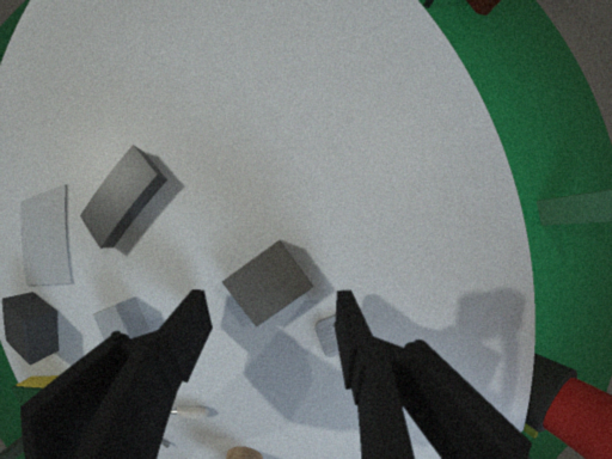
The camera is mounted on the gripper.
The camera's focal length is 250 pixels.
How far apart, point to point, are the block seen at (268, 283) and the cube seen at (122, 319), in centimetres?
8.5 centimetres
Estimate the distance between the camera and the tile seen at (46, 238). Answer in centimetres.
11.7 centimetres
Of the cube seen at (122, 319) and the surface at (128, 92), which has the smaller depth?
The cube seen at (122, 319)
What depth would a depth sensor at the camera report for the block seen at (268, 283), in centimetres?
11.8 centimetres
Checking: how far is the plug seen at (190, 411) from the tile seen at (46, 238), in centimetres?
16.3 centimetres
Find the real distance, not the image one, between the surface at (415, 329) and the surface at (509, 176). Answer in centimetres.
14.2 centimetres
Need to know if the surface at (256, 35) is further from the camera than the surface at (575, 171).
No
